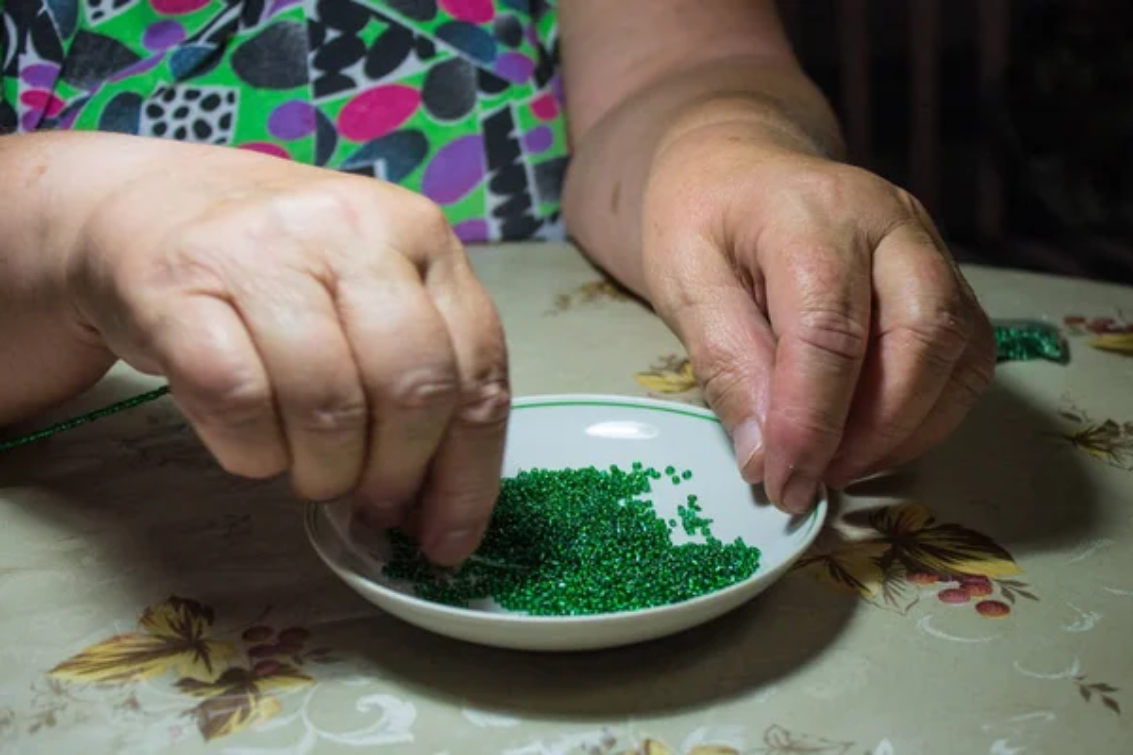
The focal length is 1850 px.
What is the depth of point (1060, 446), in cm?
56.3
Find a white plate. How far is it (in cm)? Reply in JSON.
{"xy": [597, 448], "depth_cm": 57.3}
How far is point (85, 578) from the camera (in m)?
0.501
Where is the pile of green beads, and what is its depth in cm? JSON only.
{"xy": [580, 550], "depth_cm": 51.4}
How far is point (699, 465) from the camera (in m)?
0.558
